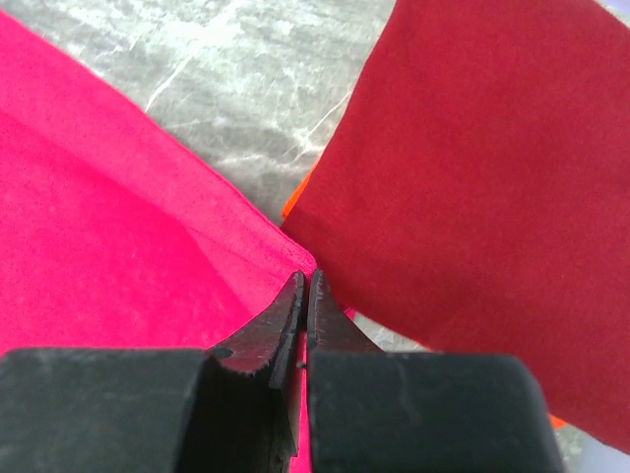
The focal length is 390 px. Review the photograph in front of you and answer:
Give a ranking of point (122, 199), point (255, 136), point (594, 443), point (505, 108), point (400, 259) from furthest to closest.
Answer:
1. point (594, 443)
2. point (255, 136)
3. point (122, 199)
4. point (505, 108)
5. point (400, 259)

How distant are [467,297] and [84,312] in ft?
0.70

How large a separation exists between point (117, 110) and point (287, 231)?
109 mm

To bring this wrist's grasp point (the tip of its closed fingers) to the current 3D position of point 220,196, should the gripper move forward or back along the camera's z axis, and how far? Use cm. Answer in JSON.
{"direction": "forward", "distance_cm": 2.6}

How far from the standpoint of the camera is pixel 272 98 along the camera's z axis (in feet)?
0.85

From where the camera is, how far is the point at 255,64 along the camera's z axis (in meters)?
0.26

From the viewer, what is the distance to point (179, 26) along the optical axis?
25.2cm

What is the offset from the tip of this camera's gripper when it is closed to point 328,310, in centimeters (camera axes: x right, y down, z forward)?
(0.7, 0.2, -4.6)

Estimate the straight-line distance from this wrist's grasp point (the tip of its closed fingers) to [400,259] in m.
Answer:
0.05

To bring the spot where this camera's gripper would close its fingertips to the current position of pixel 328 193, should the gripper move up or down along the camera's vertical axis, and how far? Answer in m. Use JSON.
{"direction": "up", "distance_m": 0.037}

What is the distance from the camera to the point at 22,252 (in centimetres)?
22.6

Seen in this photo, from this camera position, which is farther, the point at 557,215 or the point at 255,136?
the point at 255,136

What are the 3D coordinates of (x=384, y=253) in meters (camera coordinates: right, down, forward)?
(0.028, 0.009, 0.176)

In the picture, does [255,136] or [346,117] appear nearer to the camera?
[346,117]

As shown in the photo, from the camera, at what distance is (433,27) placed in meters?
0.19

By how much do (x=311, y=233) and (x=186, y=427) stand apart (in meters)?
0.15

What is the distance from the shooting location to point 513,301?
174 mm

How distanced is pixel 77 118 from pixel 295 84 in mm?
133

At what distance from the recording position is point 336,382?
0.03 m

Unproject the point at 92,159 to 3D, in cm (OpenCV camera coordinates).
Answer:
(-12.4, -4.1, 20.7)

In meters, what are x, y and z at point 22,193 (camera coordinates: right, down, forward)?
(-0.179, -0.024, 0.227)

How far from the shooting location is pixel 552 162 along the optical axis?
0.632 ft

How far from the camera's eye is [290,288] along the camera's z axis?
0.12 m

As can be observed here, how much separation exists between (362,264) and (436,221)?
0.131 ft

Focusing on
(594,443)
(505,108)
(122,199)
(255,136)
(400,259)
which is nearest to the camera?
(400,259)

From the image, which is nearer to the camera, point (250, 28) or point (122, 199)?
point (122, 199)

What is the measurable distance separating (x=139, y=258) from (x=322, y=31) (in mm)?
193
